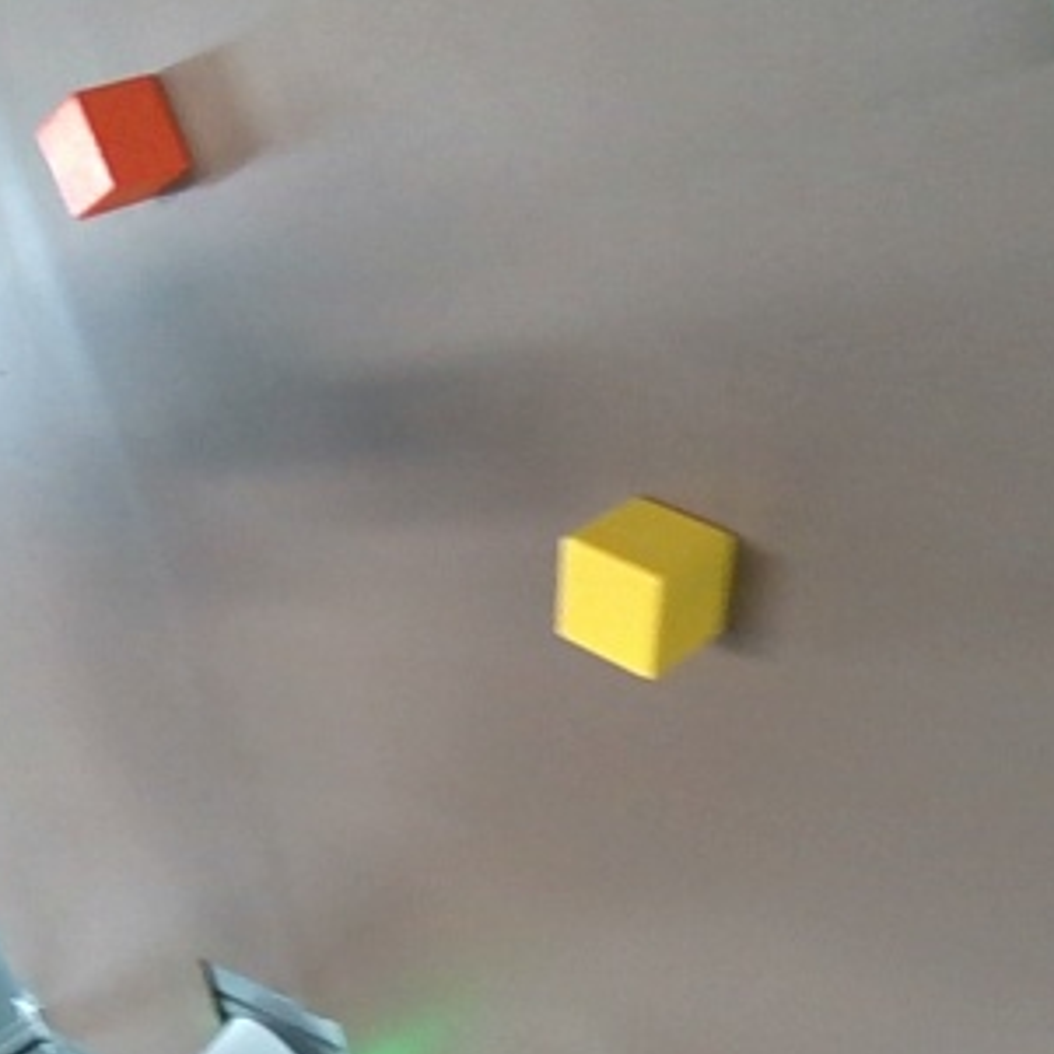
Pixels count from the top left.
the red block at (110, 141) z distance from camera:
66.9 cm
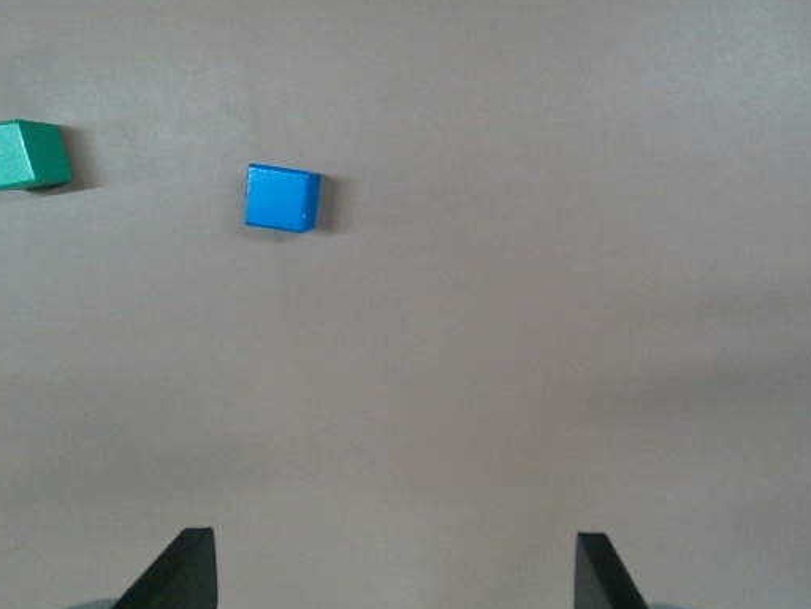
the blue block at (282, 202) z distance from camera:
49.6 cm
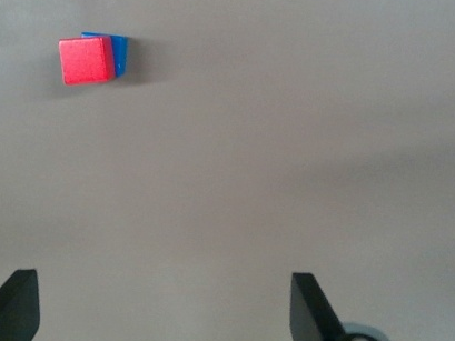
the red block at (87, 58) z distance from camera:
47.4 cm
